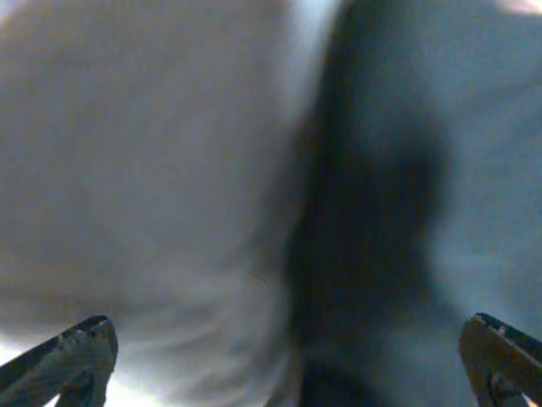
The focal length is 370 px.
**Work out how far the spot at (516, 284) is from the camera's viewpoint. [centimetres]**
18.8 cm

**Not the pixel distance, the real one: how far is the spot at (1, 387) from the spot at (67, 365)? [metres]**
0.016 m

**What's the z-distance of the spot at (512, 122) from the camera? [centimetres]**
18.7 cm

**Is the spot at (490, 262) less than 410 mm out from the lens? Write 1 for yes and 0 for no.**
1

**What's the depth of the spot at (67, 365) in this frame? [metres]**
0.078 m

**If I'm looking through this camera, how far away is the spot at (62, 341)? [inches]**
3.1 in

